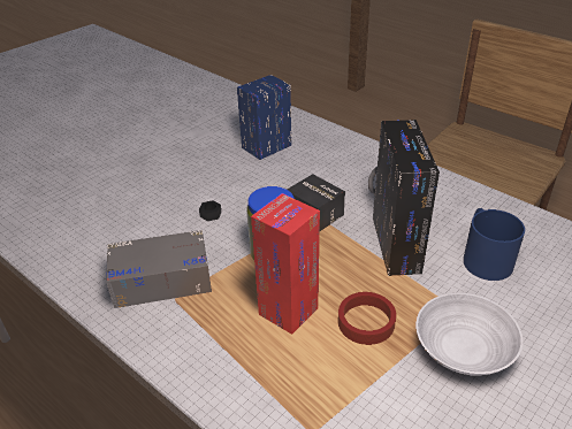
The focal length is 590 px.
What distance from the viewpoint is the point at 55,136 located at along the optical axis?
1.447 m

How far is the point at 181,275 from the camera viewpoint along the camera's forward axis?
98.1 cm

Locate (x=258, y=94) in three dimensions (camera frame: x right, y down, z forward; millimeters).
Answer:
(-58, -254, 1260)

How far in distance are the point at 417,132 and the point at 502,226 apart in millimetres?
237

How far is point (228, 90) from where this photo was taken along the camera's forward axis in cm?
162.6

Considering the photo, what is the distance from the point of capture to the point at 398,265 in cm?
102.2

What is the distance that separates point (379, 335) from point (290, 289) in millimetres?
161

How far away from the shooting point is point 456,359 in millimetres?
885

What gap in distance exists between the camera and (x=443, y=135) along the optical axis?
84.64 inches

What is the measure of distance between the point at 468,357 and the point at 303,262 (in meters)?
0.295

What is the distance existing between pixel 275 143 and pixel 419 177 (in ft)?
1.677

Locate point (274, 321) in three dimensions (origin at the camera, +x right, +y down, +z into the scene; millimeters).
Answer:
(-18, 173, 952)

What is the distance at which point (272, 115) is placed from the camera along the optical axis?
1304mm

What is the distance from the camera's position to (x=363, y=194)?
4.043ft

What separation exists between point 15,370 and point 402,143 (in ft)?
5.124

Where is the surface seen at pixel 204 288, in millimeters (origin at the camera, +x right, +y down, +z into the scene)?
(-138, 126, 1009)

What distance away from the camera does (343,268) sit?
1.057 m
